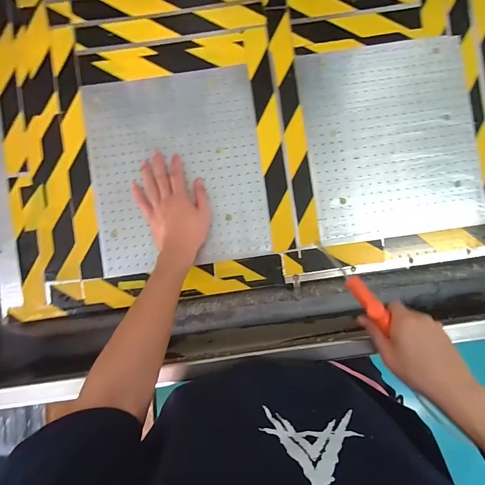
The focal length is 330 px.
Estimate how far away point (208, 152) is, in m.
0.563
